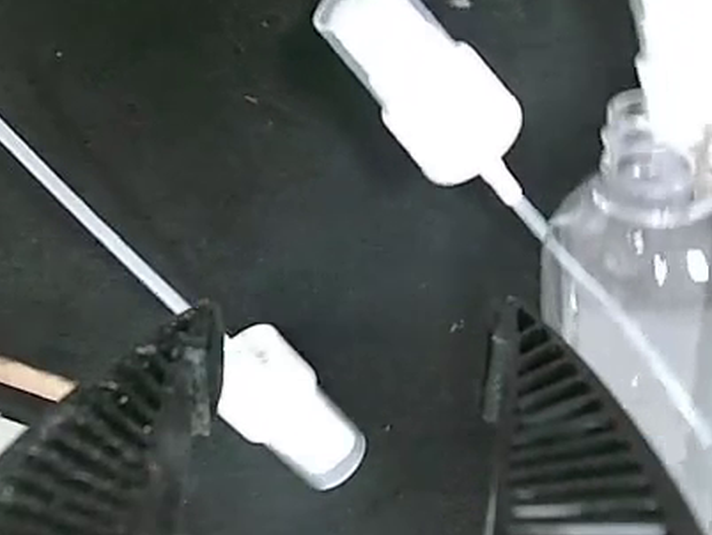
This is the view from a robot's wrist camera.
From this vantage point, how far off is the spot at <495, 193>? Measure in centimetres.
18.8 centimetres

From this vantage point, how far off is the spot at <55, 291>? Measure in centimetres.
19.1 centimetres

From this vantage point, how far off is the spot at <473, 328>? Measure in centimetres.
20.4 centimetres

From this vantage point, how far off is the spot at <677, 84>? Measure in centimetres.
15.9 centimetres

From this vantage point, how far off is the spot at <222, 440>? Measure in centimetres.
21.5 centimetres

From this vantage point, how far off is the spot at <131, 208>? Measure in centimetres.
18.2 centimetres

